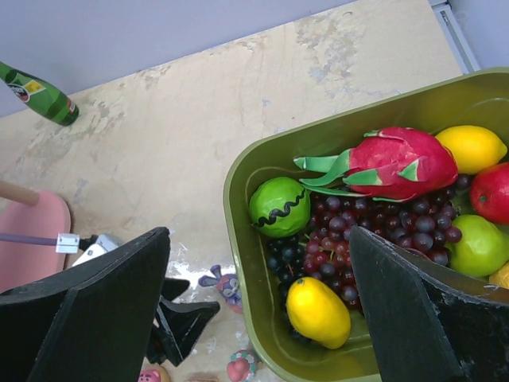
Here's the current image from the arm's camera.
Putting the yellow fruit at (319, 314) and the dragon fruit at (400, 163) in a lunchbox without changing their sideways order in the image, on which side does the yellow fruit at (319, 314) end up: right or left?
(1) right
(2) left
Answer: (2)
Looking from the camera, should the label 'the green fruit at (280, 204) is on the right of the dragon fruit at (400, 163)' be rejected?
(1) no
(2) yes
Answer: (2)
